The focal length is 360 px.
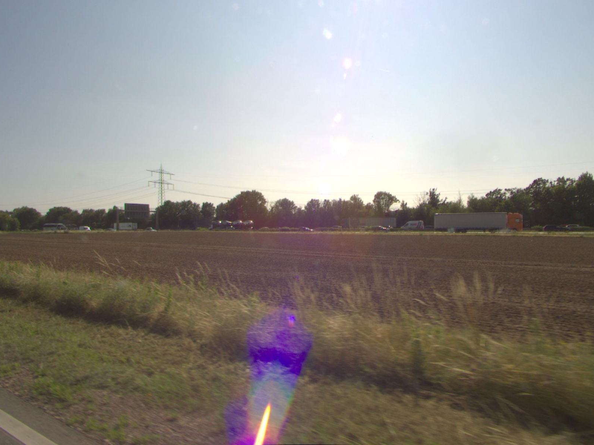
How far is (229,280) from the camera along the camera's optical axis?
14593 millimetres

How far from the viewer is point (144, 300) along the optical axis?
22.1 feet

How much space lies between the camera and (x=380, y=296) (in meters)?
11.5

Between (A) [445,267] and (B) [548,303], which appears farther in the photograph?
(A) [445,267]

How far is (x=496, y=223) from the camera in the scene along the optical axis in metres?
72.0

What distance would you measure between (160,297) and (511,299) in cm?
1022

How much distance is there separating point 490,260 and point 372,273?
1162 cm

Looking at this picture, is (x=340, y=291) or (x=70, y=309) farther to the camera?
(x=340, y=291)

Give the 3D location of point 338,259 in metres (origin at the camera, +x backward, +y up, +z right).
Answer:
(-24.32, -2.39, 2.78)

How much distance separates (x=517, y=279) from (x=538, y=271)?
4150 millimetres

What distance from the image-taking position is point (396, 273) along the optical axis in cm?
1709

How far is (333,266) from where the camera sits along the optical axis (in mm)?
19554

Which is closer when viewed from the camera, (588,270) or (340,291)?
(340,291)

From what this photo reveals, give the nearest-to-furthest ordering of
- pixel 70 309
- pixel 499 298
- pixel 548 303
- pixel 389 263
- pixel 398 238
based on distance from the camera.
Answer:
pixel 70 309 < pixel 548 303 < pixel 499 298 < pixel 389 263 < pixel 398 238

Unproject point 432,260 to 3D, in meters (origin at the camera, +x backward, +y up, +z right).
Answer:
(-23.47, -2.36, 8.84)

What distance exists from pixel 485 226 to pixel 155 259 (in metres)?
69.2

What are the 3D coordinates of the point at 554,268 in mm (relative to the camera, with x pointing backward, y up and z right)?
(-19212, -2385, 13828)

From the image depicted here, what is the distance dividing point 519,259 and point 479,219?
53.3 meters

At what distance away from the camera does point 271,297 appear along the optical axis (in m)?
11.1

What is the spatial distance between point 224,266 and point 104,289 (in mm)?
11647

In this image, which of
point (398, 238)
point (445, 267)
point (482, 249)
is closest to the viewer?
point (445, 267)

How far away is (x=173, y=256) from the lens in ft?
79.0

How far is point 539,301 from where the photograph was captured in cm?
1078
